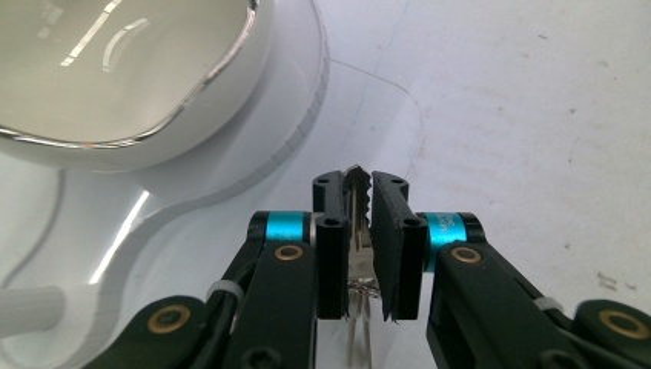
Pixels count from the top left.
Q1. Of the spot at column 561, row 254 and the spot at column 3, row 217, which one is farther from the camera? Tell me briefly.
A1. It's the spot at column 3, row 217.

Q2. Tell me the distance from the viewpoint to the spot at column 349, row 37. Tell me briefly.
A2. Depth: 19.3 cm.

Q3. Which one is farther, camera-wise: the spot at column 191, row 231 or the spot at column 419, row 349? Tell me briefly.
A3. The spot at column 191, row 231 is the more distant one.

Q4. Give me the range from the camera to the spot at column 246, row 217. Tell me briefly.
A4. Estimated at 17.6 cm.

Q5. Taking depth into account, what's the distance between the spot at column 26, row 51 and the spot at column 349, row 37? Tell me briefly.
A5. The distance is about 15.7 cm.

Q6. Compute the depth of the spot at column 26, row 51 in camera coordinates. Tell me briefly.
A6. I'd estimate 15.0 cm.

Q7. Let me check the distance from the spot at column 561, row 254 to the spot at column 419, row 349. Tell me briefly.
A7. About 8.0 cm apart.

